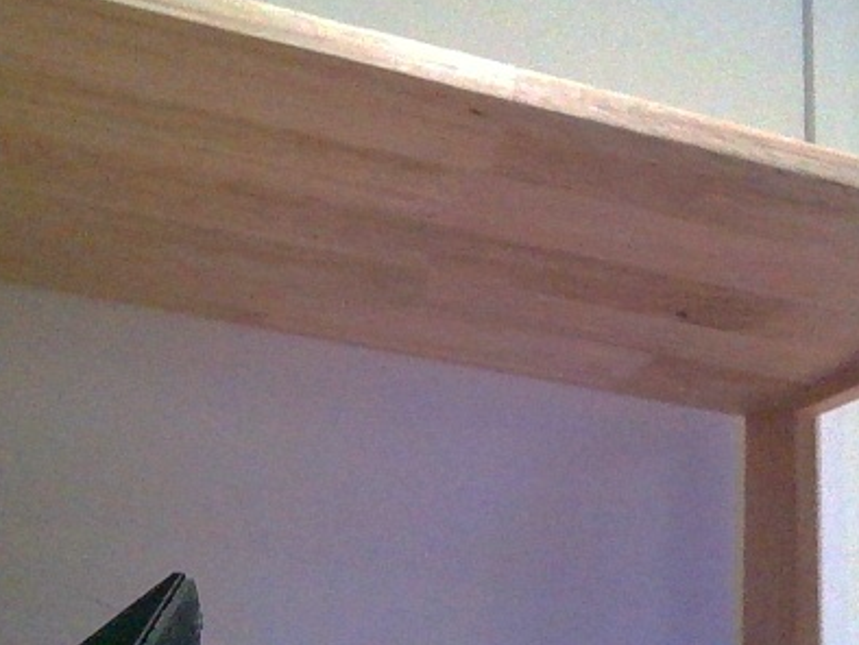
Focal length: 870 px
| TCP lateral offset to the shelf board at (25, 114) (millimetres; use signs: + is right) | -199 |
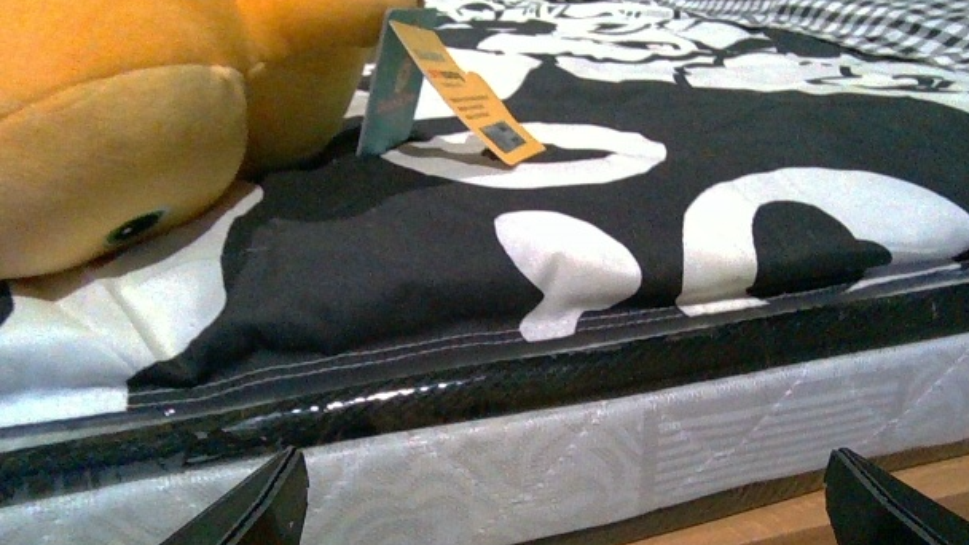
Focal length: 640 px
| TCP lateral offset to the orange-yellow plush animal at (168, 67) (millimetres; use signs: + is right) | -101 |
